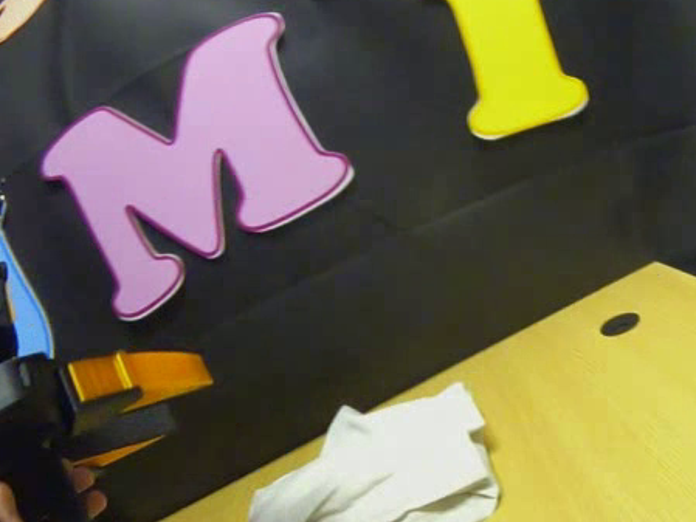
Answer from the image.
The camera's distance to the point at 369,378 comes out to 73.8 cm.
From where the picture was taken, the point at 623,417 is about 39.2 cm away.
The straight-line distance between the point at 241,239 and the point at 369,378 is 30.2 cm.
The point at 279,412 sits 75.4 cm from the camera.
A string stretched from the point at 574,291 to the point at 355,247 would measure 34.7 cm.
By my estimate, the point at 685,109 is 63.2 cm from the camera.
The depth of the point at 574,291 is 70.7 cm.
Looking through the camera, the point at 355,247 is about 67.1 cm away.
